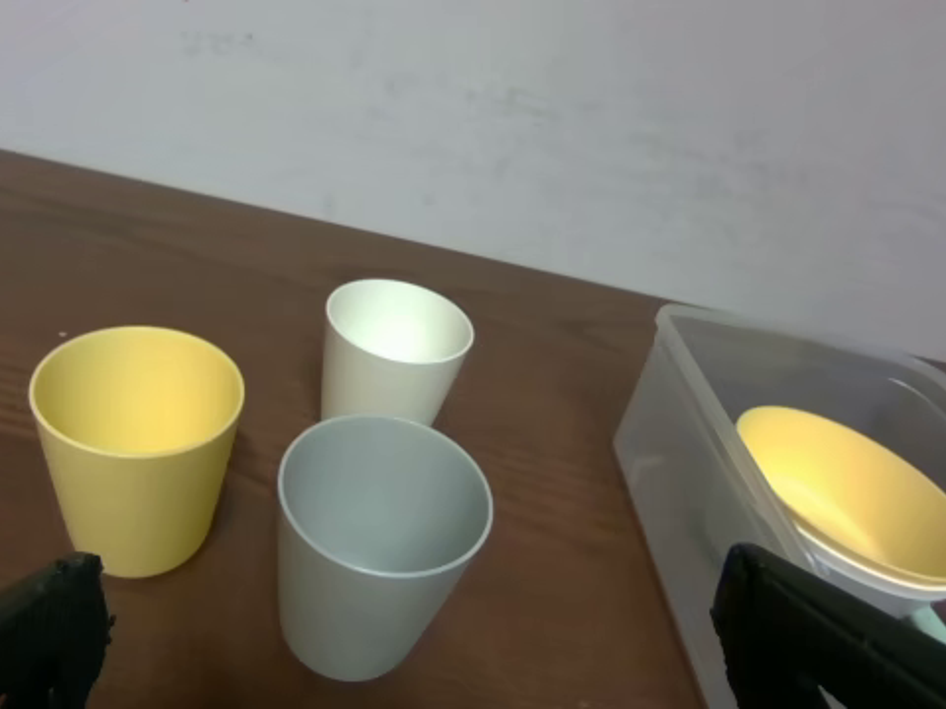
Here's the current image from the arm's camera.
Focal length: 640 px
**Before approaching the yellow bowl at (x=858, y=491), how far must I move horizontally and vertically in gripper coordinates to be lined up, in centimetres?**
right 25.9, then down 15.3

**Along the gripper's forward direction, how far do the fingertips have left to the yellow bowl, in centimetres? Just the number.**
21.7

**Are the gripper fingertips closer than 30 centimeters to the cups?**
yes

